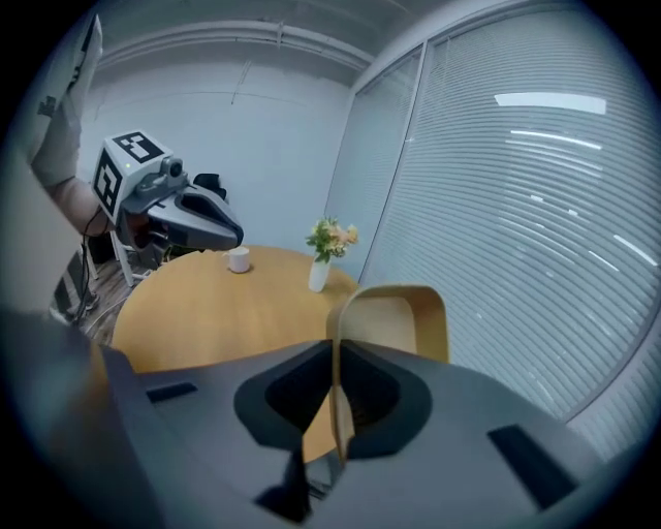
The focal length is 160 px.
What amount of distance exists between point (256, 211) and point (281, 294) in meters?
1.50

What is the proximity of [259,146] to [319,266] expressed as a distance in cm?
168.3

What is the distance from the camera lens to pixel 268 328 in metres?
0.42

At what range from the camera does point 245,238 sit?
5.878 feet

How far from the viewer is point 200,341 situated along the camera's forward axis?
30.2 centimetres

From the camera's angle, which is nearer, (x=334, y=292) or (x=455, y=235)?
(x=455, y=235)

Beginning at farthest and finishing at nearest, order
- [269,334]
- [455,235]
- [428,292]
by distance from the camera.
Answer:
[455,235], [269,334], [428,292]

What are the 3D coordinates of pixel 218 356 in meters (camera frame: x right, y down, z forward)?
(-0.273, 0.226, 0.290)

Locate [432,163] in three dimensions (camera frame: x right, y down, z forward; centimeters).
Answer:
(42.8, -42.4, 54.0)

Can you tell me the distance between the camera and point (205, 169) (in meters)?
1.32

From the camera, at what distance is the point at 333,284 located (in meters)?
0.74

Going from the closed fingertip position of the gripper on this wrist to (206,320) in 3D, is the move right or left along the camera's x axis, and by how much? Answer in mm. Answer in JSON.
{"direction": "left", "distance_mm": 355}

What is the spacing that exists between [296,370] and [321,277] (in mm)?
562

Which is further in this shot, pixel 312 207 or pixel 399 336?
pixel 312 207

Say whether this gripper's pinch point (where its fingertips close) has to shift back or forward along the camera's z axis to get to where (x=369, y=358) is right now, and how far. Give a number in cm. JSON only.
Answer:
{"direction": "back", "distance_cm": 2.8}

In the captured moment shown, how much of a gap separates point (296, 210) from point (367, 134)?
1102 mm

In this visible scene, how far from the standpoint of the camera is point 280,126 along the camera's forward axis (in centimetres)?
134.2

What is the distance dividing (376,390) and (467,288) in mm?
537

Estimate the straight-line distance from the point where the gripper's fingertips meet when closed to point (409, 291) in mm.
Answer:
88

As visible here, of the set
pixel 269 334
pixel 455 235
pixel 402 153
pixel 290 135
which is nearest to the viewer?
pixel 269 334

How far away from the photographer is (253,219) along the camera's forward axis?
172.0 cm

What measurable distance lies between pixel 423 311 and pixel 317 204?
1.82 meters

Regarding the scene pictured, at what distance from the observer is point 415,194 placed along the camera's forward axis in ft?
2.08

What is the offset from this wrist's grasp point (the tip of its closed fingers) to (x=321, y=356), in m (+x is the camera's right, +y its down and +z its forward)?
(0.000, 0.008, -0.016)

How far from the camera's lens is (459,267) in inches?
17.50

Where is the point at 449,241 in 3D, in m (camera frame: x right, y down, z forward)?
(0.420, -0.075, 0.482)

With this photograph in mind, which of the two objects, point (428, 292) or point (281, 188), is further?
point (281, 188)
